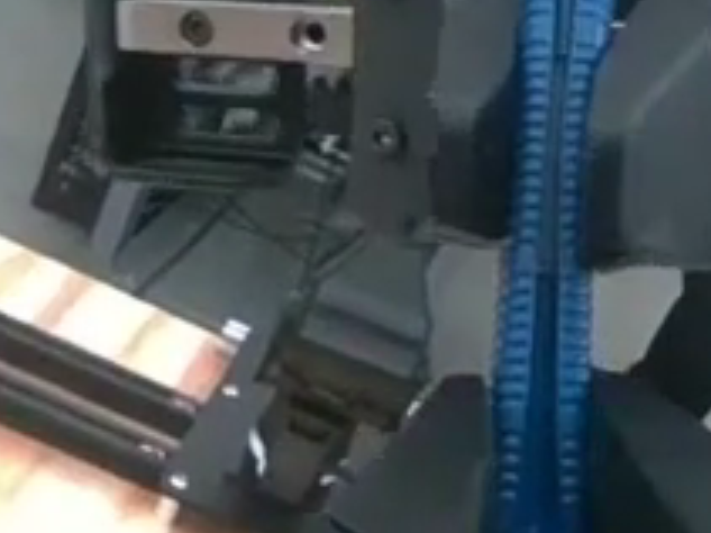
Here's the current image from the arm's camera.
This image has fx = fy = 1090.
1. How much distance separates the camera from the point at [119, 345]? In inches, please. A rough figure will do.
approx. 30 in
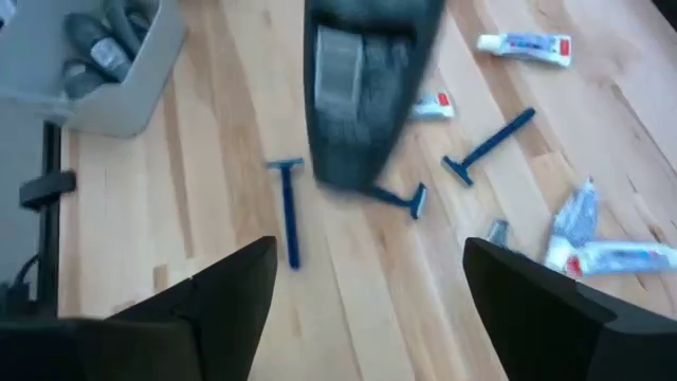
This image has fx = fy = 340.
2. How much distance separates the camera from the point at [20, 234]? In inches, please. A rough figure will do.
approx. 15 in
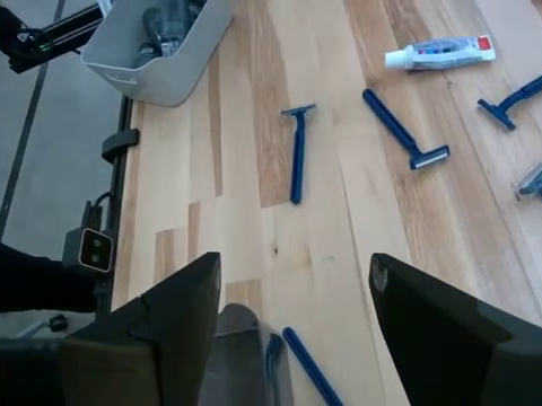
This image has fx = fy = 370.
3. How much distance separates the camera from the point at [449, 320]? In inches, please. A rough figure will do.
approx. 3 in
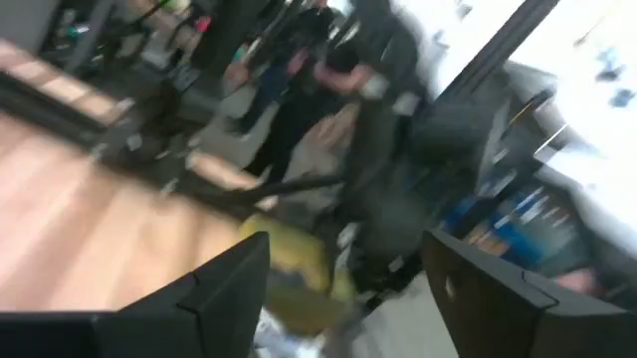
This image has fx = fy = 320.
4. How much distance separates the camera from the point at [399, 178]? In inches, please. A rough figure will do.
approx. 12 in
